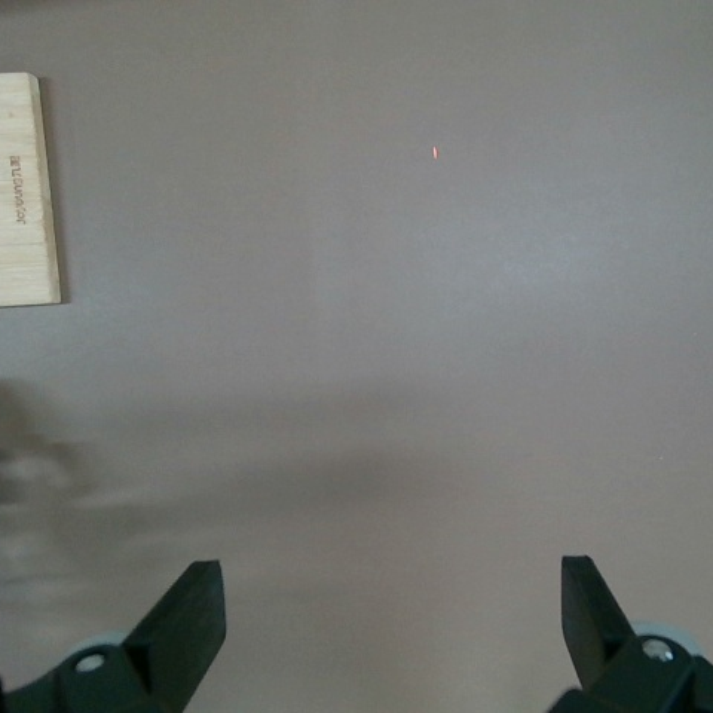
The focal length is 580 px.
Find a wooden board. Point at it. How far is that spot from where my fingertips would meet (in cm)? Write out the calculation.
Where the fingertips would meet: pixel (393, 568), depth ≈ 16.4 cm
Wooden board: pixel (3, 229), depth ≈ 60.0 cm
Ahead = object depth - fingertip depth = 60.0 - 16.4 = 43.6 cm
Right of the fingertips ≈ -44.0 cm
Down from the fingertips ≈ -19.6 cm
Distance = sqrt(ahead^2 + right^2 + down^2) = sqrt(43.6^2 + (-44.0)^2 + (-19.6)^2) = 65.0 cm
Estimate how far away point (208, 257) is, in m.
0.615
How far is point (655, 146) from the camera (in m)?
0.602
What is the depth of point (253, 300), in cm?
61.9
